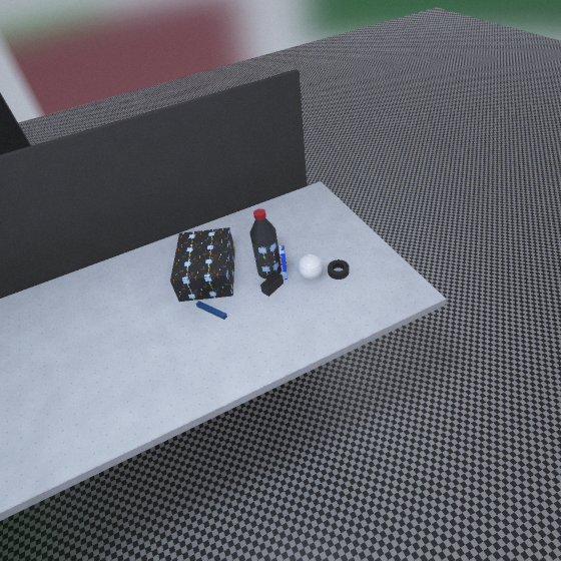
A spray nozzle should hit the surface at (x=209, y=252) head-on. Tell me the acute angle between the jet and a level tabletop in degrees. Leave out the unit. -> 90
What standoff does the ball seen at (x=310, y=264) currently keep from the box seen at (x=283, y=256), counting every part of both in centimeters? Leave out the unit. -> 3.1
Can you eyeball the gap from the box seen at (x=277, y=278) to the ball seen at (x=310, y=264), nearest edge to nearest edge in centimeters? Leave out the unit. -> 4.4
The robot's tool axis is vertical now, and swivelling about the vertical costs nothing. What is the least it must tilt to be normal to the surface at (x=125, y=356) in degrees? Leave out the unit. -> 0
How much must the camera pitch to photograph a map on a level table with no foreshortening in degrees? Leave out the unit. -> 44
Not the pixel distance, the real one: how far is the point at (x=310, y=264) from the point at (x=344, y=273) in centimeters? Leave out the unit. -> 9.8
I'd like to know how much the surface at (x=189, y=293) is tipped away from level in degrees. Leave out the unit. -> 90
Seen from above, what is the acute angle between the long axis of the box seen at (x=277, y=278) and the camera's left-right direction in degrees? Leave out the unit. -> 49
